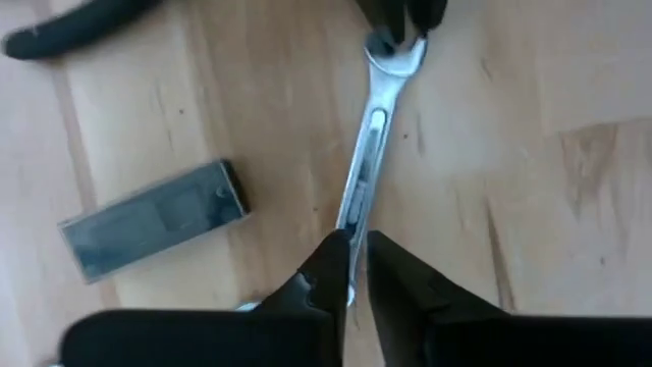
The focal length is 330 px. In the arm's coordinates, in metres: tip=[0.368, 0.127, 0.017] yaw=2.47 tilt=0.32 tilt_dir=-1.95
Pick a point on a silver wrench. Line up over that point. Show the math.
Silver wrench: pixel (392, 69)
Spot straight below the gripper: (358, 231)
Offset right in the image ≈ 0.012 m
Offset up in the image ≈ 0.061 m
Image right, in the arm's axes = (cos(yaw), sin(yaw)) = (cos(2.47), sin(2.47)) = (-0.783, 0.622)
Image up, in the arm's axes = (-sin(yaw), cos(yaw)) = (-0.622, -0.783)
Move = offset right × image right + offset up × image up = 0.012 × (-0.783, 0.622) + 0.061 × (-0.622, -0.783) = (-0.047, -0.040) m
Target = tip + move = (0.368, 0.127) + (-0.047, -0.040) = (0.321, 0.087) m
Length of the move = √((-0.047)² + (-0.040)²) = 0.062 m
Lined up already (within 0.02 m)? 0.062 ≥ 0.02, so no
